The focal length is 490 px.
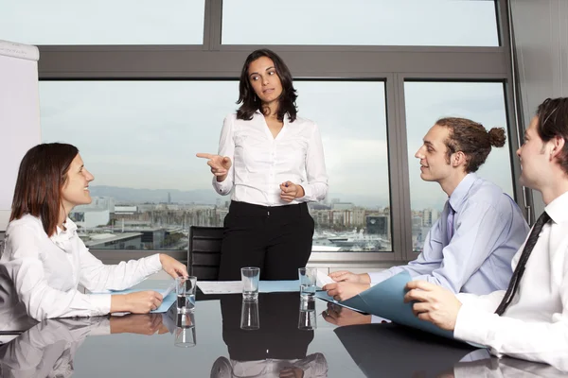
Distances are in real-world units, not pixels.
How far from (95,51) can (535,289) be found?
3.25m

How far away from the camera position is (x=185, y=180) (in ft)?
11.5

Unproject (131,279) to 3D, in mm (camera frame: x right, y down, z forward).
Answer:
(-522, 309, 1681)

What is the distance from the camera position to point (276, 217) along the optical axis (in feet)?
7.15

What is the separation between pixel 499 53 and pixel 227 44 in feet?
6.28

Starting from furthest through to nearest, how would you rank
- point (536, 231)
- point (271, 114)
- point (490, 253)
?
point (271, 114) → point (490, 253) → point (536, 231)

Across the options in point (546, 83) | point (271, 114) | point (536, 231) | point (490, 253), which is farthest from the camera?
point (546, 83)

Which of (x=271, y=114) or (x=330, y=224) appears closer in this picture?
(x=271, y=114)

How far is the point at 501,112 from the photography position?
3562 mm

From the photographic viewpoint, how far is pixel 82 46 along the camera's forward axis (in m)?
3.44

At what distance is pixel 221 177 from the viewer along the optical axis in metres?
2.20

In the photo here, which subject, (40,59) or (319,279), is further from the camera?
(40,59)

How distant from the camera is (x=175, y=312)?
1.27 metres

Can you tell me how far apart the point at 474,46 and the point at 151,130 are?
2370 millimetres

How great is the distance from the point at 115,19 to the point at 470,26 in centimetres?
256

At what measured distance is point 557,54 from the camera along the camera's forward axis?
2908 mm

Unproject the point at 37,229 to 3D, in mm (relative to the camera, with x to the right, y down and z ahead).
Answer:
(-733, 120, 1464)

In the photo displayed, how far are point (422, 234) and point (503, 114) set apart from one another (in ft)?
3.50

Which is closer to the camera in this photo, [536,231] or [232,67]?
[536,231]

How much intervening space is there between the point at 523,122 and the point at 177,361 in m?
3.20

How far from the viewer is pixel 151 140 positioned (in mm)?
3521

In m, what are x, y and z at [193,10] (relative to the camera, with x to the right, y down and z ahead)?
(-0.65, -1.28, 3.53)

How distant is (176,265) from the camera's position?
1639 mm
